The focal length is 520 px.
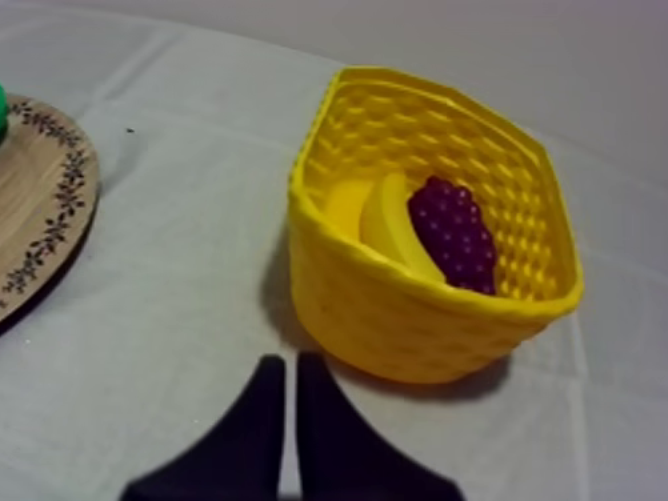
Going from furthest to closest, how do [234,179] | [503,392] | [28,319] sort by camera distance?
[234,179] → [503,392] → [28,319]

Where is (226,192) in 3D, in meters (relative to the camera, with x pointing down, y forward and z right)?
(-0.046, 0.399, -0.084)

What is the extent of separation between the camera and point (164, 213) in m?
0.368

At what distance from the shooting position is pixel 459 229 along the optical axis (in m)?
0.377

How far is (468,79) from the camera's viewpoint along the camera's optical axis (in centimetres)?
61.7

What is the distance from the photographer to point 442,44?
1.950ft

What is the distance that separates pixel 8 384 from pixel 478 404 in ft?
0.952

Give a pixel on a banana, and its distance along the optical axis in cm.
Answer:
(382, 220), 37.7 cm

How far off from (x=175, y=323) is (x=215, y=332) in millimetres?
26

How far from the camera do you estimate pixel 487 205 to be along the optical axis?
1.394 feet

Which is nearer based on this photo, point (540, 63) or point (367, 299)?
point (367, 299)

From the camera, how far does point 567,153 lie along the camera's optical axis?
2.019 ft

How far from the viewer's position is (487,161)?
417 mm

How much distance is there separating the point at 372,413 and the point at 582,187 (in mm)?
420

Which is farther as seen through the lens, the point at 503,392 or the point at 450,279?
the point at 450,279

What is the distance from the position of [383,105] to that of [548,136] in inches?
13.42

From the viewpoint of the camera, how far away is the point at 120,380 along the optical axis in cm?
27.0

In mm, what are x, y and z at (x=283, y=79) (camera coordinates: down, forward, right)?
(-189, 549, -55)
